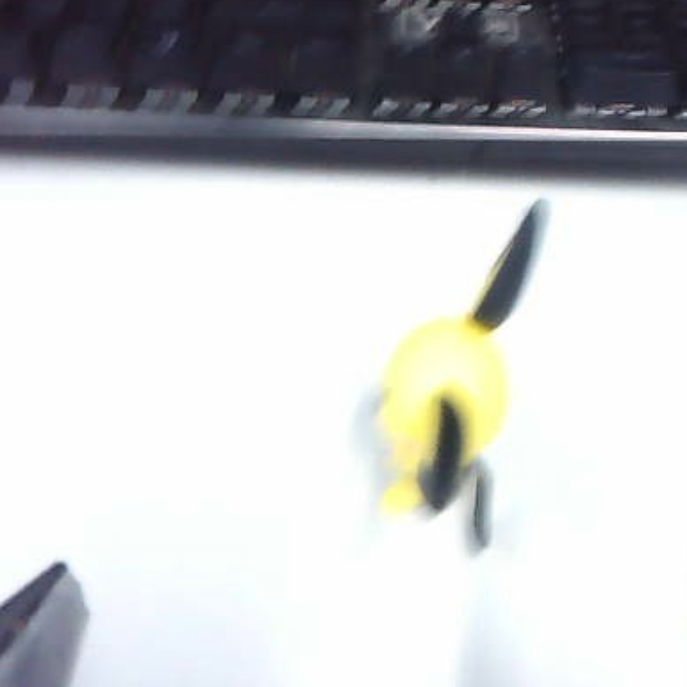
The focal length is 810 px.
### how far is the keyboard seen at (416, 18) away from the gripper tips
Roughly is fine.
22 cm

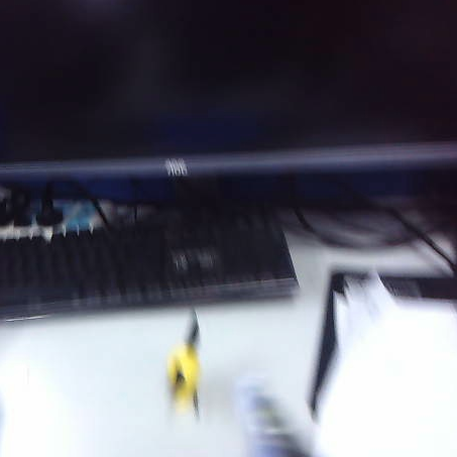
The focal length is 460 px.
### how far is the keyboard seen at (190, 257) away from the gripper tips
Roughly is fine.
44 cm

